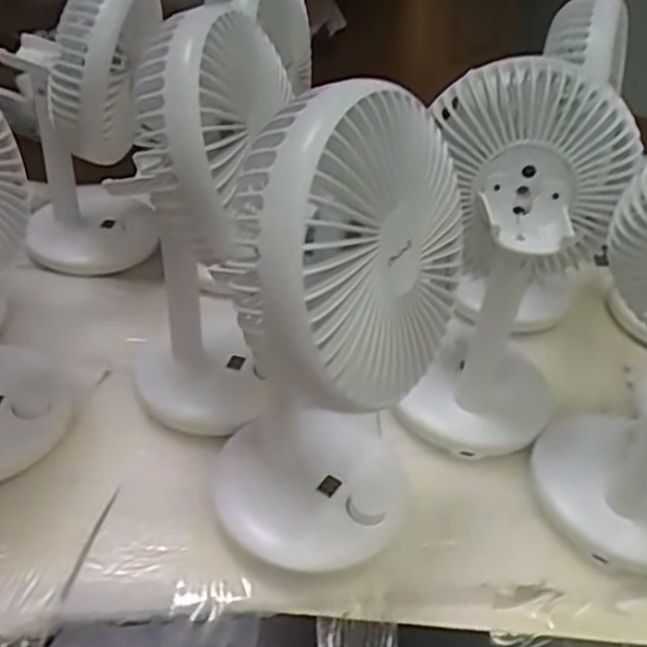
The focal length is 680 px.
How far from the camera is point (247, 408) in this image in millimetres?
425

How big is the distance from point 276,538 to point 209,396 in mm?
110

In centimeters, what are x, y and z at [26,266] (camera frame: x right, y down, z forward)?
(-24.2, -4.6, 55.2)

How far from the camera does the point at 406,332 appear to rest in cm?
27.6

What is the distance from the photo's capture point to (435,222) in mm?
290

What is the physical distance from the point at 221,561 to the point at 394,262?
199 mm

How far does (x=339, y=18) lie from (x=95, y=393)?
1.104 metres

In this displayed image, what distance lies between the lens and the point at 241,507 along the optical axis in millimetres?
386

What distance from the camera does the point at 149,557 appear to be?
36.6 centimetres

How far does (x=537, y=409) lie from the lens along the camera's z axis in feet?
1.449

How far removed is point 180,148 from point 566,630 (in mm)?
311

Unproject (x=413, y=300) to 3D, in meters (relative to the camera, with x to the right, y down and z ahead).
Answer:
(0.037, -0.009, 0.282)

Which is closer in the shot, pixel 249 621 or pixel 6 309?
pixel 249 621

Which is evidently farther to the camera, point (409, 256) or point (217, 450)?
point (217, 450)

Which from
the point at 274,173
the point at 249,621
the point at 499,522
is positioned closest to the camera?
the point at 274,173

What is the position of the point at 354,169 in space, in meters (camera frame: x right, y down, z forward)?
(0.011, -0.056, 0.245)

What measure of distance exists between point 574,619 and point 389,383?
192 millimetres

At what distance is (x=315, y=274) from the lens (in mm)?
228

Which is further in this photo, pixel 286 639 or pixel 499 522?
pixel 499 522

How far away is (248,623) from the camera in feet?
1.145

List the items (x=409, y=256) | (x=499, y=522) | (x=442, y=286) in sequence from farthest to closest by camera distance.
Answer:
(x=499, y=522), (x=442, y=286), (x=409, y=256)

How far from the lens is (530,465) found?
42.2cm
